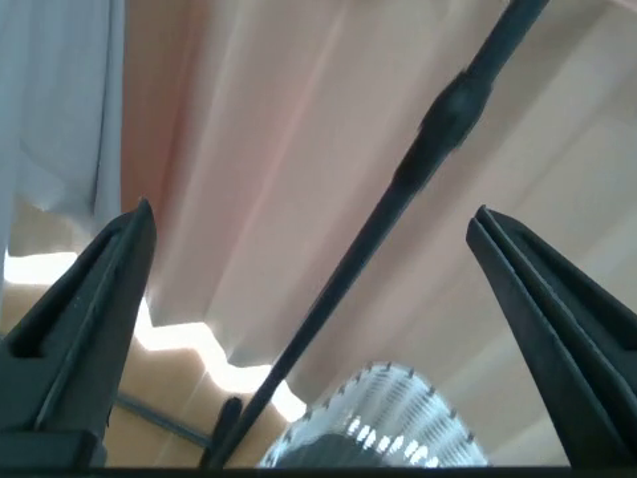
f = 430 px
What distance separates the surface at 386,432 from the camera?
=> 0.581 m
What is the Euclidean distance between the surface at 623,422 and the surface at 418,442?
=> 0.522 m
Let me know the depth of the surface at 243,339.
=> 0.894 m
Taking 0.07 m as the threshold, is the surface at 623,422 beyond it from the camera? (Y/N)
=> Y
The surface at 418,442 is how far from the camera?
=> 0.558 m
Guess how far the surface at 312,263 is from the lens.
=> 0.723 m
